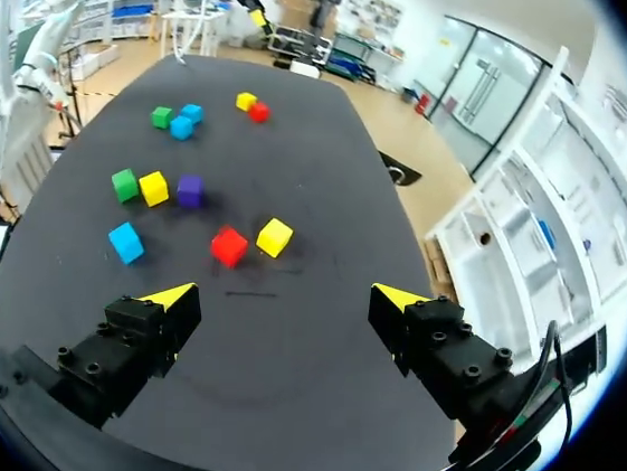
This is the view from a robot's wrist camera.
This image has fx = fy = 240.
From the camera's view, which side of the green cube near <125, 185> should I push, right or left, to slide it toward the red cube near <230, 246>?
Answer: left
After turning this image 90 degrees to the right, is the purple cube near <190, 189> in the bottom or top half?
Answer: top
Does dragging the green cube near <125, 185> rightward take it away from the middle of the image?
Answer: no
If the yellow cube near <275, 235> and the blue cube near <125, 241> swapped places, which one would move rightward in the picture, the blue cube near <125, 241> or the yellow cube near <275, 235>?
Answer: the blue cube
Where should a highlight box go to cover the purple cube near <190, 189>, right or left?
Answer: left
